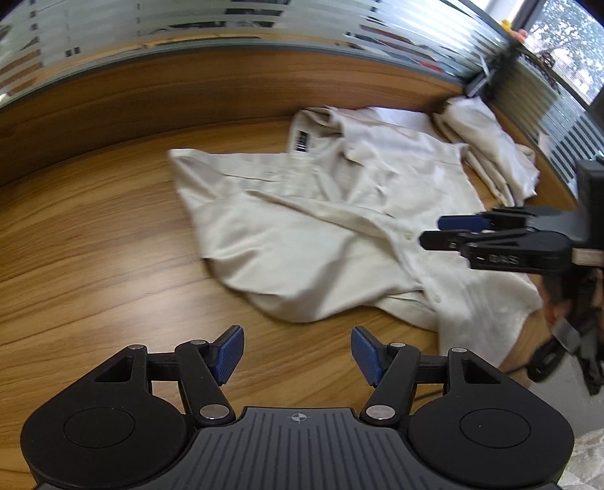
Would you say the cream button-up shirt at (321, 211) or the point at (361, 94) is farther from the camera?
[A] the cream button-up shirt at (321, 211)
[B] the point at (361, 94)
B
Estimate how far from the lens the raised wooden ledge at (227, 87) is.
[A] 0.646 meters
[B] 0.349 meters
B
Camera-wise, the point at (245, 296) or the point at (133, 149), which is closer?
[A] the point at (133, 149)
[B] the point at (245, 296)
B
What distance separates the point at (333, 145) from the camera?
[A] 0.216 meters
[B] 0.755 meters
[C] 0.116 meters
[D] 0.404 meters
D
